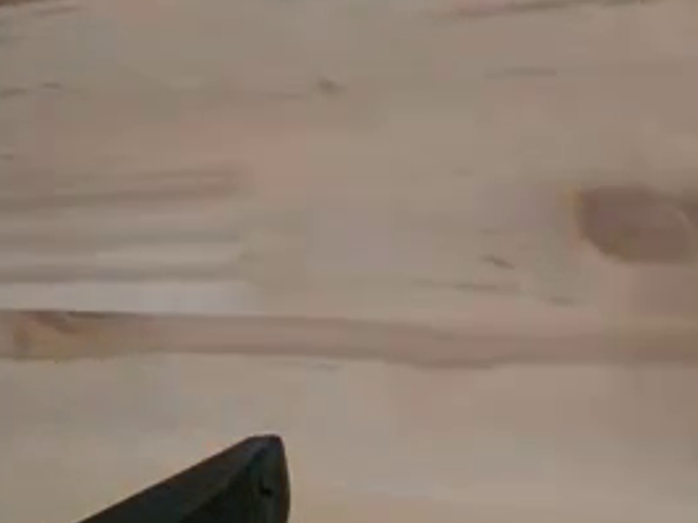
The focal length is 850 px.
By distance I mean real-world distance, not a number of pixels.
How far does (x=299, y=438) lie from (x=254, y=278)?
0.141 feet

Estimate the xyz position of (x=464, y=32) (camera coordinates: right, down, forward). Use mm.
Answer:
(27, -52, 195)

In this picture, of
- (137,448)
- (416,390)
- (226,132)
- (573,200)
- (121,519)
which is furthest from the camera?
(137,448)

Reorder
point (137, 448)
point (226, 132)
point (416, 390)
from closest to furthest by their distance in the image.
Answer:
point (416, 390) → point (226, 132) → point (137, 448)

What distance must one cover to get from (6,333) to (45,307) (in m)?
0.019

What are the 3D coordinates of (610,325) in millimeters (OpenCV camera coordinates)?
(57, 14, 179)

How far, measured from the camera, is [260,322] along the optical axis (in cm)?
23.1

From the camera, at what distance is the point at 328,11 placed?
21.5 cm

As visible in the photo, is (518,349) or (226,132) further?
(226,132)

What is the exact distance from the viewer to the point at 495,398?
0.639 feet

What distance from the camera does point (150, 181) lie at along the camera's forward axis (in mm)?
248

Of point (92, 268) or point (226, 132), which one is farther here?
point (92, 268)

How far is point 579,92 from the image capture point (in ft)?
0.593

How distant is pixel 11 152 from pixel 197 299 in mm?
78

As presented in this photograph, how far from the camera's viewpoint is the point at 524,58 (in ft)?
0.615

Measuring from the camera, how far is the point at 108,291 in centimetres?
25.9

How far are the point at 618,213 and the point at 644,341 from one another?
0.028 metres

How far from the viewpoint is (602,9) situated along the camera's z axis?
17.7 centimetres

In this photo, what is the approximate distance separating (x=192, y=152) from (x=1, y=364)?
0.324 ft

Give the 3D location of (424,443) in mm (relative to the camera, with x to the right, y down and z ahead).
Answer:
(19, 44, 205)

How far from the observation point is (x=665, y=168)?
6.73 inches

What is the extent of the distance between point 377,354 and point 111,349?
8.8 cm

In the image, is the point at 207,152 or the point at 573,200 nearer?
the point at 573,200
